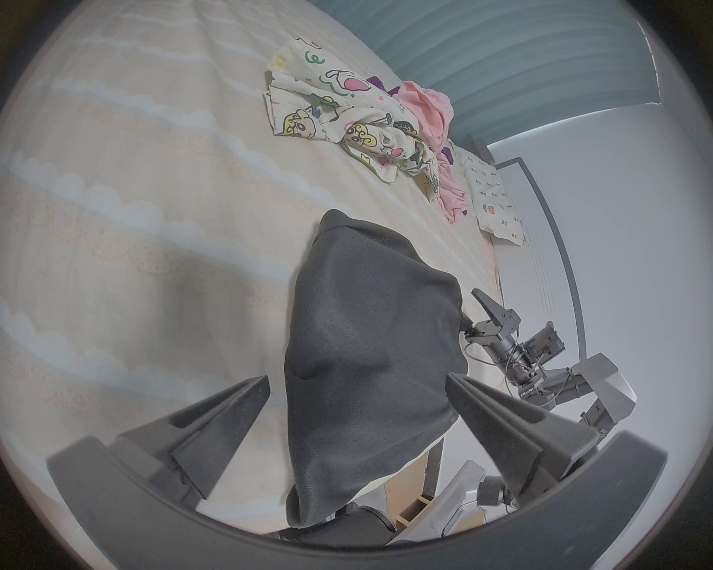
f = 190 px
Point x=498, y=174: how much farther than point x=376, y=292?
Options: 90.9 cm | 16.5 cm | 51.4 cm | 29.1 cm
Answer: 90.9 cm
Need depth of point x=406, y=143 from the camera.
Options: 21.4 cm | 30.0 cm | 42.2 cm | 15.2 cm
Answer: 21.4 cm
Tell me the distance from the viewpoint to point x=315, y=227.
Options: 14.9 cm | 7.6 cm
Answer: 14.9 cm
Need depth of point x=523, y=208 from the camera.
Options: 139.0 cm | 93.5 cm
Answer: 93.5 cm
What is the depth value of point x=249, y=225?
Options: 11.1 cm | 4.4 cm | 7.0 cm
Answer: 11.1 cm
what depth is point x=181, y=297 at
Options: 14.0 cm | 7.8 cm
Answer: 7.8 cm
